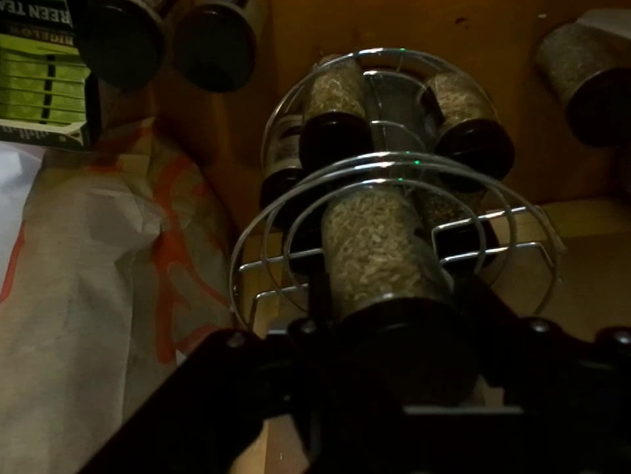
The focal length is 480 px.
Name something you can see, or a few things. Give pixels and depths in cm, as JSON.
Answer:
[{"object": "held jar", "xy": [377, 243], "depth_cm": 17.0}]

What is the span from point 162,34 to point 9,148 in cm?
20.0

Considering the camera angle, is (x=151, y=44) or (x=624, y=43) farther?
(x=624, y=43)

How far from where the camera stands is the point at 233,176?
42.8 centimetres

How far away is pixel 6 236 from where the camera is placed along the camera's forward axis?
13.32 inches

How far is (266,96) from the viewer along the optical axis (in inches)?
14.77

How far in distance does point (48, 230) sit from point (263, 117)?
7.06 inches

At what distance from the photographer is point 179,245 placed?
0.331 meters

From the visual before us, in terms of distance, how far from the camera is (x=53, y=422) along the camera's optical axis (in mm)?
221

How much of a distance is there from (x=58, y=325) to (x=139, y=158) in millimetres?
145

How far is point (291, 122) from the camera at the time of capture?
35.2 cm

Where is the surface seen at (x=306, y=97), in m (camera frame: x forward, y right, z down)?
(0.317, -0.006, -0.092)

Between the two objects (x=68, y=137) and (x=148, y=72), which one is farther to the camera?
(x=68, y=137)

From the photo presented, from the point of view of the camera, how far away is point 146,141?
36.0 cm

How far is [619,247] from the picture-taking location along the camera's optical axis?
17.06 inches

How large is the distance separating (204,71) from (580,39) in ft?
0.782

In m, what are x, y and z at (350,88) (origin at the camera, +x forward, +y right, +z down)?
(0.304, 0.022, -0.093)

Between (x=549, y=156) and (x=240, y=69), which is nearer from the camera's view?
(x=240, y=69)
